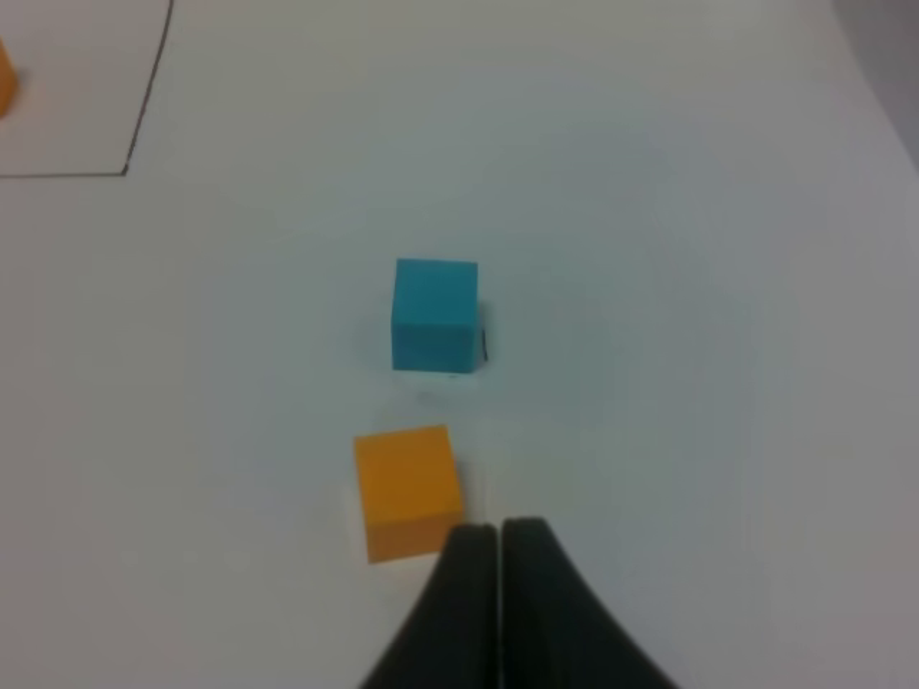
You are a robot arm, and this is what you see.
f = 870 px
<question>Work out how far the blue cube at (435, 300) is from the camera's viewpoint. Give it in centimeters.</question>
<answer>41.9 cm</answer>
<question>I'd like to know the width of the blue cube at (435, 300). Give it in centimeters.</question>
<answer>4.0 cm</answer>
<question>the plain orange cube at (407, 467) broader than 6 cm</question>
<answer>No</answer>
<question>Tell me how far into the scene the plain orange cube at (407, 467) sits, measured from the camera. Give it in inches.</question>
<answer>14.5 in</answer>
